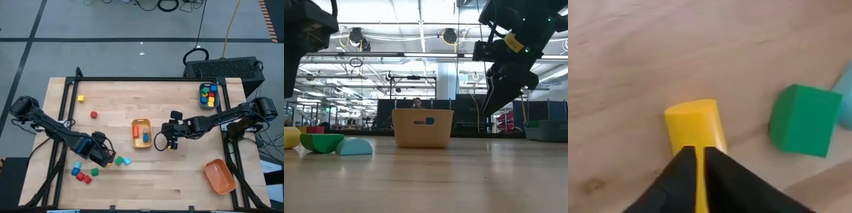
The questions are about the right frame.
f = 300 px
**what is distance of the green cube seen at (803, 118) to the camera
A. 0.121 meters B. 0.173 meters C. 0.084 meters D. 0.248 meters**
B

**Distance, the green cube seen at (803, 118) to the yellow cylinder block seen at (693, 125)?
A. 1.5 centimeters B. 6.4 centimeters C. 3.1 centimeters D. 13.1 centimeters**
B

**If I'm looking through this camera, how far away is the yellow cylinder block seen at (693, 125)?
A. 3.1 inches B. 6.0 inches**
B

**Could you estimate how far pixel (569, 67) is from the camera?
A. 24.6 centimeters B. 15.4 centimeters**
B

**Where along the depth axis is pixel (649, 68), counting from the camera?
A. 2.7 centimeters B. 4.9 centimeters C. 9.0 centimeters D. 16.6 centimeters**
D

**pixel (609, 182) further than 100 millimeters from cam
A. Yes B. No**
A

